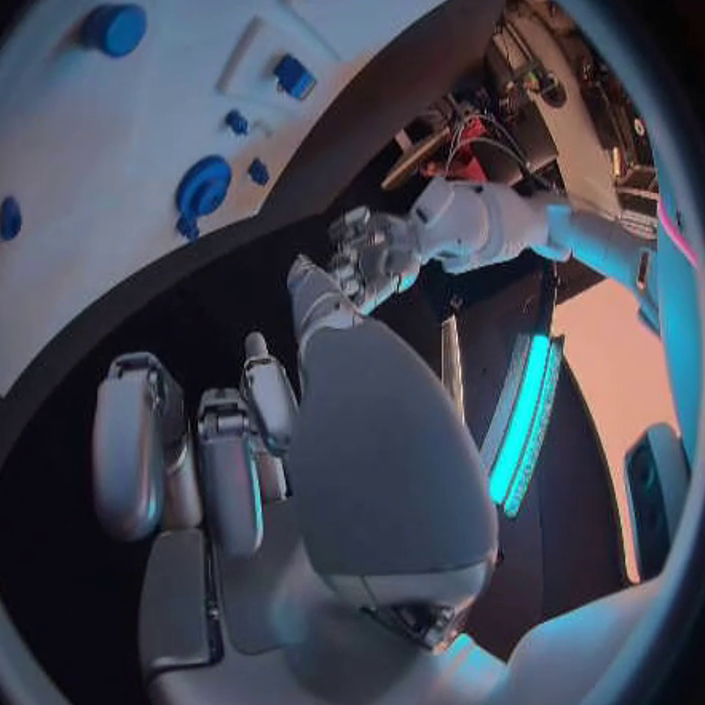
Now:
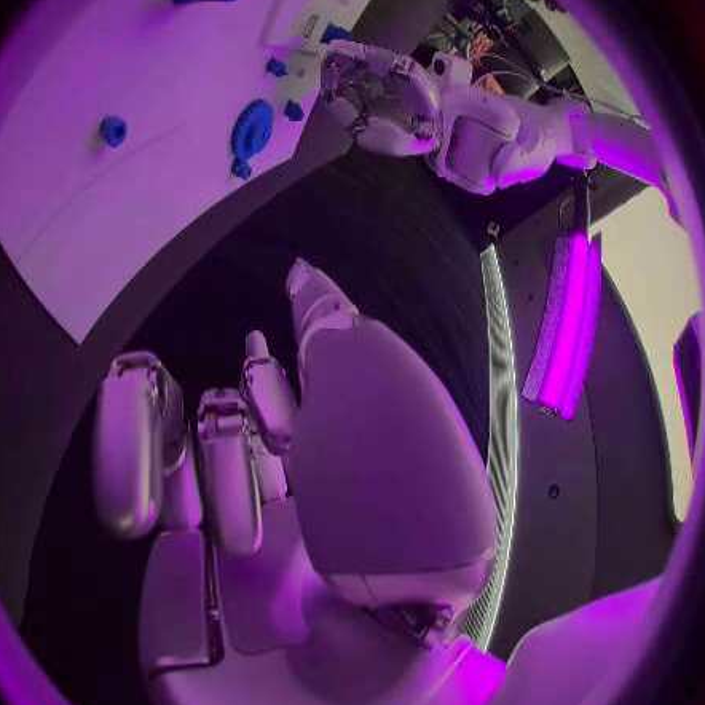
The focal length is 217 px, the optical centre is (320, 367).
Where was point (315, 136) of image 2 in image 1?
[280, 198]
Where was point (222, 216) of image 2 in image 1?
[168, 268]
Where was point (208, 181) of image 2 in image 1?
[147, 238]
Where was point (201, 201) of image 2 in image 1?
[140, 258]
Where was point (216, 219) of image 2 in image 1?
[160, 271]
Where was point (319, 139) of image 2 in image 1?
[290, 199]
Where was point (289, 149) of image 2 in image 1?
[252, 207]
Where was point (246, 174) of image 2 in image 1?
[193, 233]
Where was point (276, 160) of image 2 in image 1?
[236, 217]
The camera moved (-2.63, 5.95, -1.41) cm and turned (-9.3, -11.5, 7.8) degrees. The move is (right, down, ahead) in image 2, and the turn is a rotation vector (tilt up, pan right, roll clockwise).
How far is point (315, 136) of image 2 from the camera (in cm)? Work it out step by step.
In image 1: (280, 198)
Lens distortion: too large to triangulate
Depth ≈ 34.2 cm
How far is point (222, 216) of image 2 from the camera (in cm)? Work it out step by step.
In image 1: (168, 268)
Lens distortion: too large to triangulate
Depth ≈ 28.2 cm
